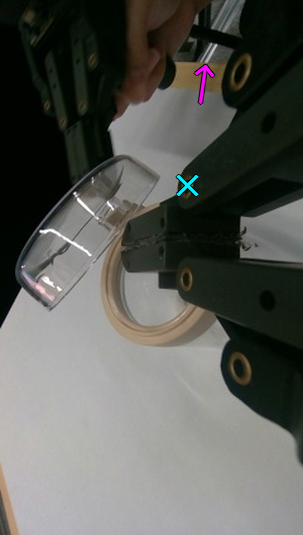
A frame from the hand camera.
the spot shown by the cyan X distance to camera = 8 centimetres
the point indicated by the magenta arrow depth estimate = 30 centimetres
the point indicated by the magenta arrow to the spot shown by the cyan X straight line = 31 centimetres
